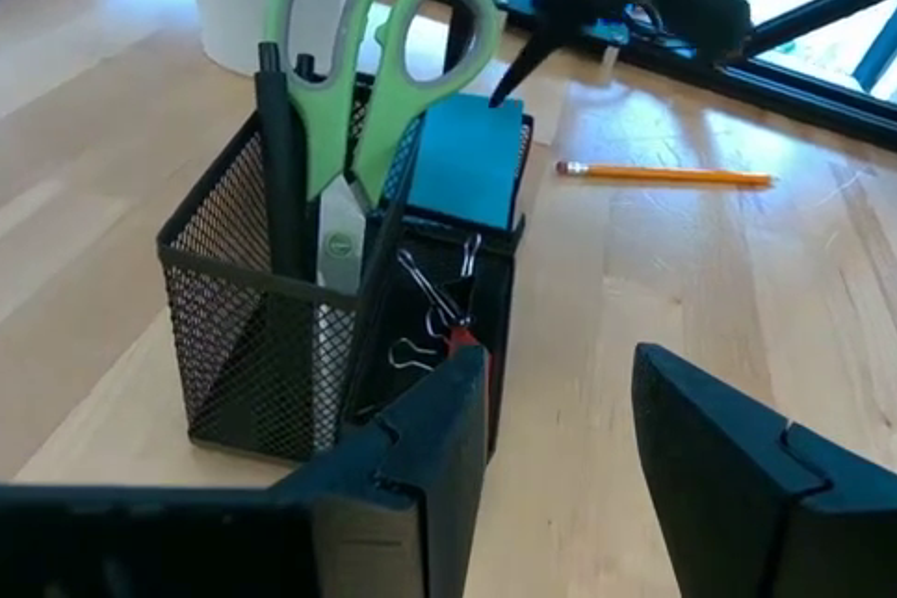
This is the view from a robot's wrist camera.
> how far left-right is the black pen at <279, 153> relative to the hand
Left 7.2 centimeters
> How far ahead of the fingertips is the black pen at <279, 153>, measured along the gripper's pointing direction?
7.8 centimeters
